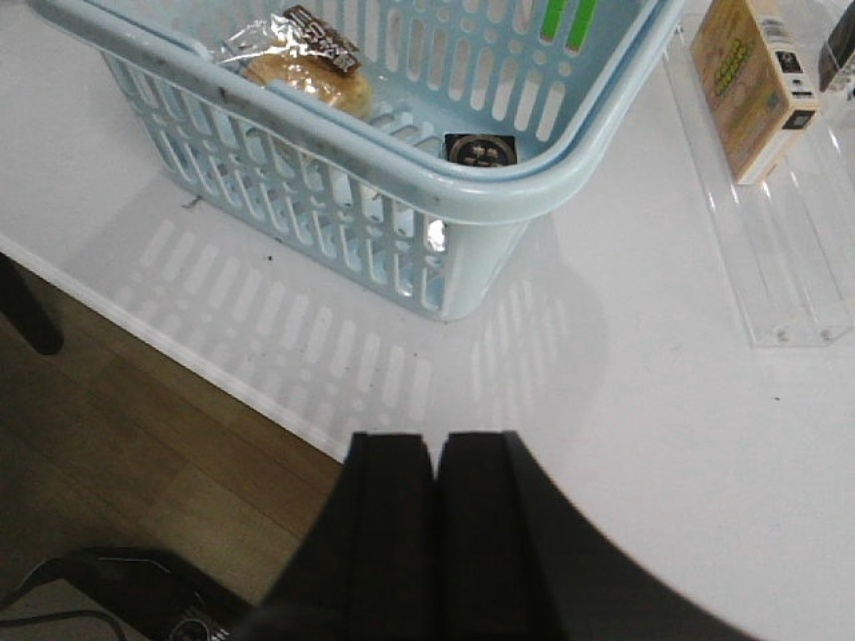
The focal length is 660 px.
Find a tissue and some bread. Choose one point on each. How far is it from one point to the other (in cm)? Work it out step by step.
Tissue: at (480, 151), depth ≈ 48.3 cm
Bread: at (314, 74), depth ≈ 47.9 cm
Difference across the image ≈ 13.2 cm
Depth difference = 48.3 - 47.9 = 0.4 cm
Total distance = √(difference across the image² + depth difference²) = √(13.2² + 0.4²) = 13.2 cm
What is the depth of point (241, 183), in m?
0.412
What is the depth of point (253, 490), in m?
1.100
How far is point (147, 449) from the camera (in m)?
1.119
